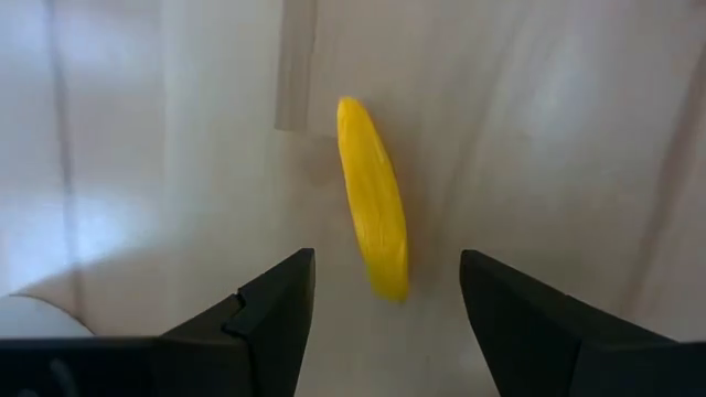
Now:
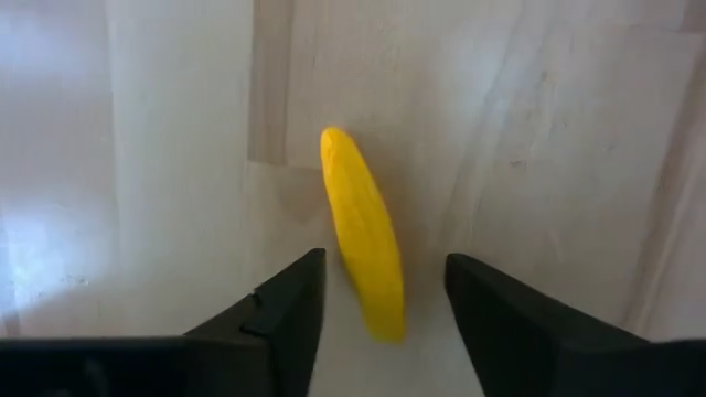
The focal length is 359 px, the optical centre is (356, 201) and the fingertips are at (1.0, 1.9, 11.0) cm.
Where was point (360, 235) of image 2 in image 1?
[368, 200]
